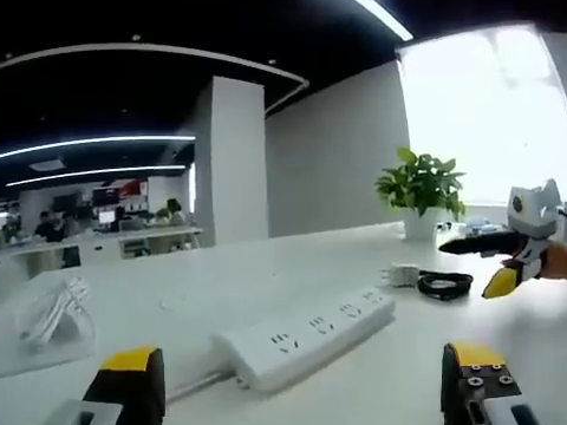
From the lens, the spot at (x=330, y=174) is about 2.9 m away.
From the look of it, the spot at (x=163, y=135) is 4.0 m from the camera.
Measured from the camera, the spot at (x=306, y=82) is 2.9 m away.
The z-distance from the camera to the spot at (x=208, y=105) is 2.7 m.
The distance from the camera to the spot at (x=98, y=207) is 3.9 m.
Along the camera's viewing axis, the spot at (x=105, y=180) is 4.1 m out.
The range from the camera to the spot at (x=393, y=89) is 2.2 m.
